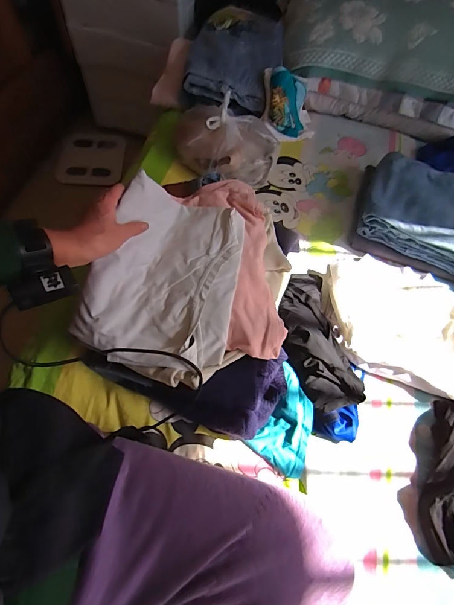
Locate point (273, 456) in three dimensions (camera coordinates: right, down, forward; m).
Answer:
(0.075, 0.246, 0.528)

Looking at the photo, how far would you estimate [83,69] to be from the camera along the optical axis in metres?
1.476

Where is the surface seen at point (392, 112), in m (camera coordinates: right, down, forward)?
(0.471, -0.534, 0.962)

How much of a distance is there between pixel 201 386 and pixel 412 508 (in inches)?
14.93

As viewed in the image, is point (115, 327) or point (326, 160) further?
point (326, 160)

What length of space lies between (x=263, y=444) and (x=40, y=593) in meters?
0.330

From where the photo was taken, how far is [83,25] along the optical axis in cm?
132.5

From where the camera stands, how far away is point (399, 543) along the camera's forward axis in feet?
1.599

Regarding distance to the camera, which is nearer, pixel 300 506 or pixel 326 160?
pixel 300 506

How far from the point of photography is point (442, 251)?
28.47 inches

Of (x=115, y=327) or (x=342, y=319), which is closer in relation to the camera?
(x=115, y=327)

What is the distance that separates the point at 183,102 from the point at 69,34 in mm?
819

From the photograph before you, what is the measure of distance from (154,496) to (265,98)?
0.944 meters

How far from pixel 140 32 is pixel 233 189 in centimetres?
114.2

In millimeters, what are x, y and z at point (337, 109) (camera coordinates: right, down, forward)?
(329, -568, 1011)

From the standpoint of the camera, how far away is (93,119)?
5.485 ft

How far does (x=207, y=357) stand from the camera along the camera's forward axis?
0.518m

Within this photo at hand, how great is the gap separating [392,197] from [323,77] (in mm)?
441

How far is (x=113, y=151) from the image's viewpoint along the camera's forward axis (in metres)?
1.774

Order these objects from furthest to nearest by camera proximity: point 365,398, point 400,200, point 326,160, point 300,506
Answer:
point 326,160
point 400,200
point 365,398
point 300,506

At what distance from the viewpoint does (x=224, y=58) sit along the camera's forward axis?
0.927m

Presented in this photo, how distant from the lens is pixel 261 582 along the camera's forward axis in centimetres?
35.2

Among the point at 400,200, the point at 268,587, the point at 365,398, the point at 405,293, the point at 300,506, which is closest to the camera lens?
the point at 268,587
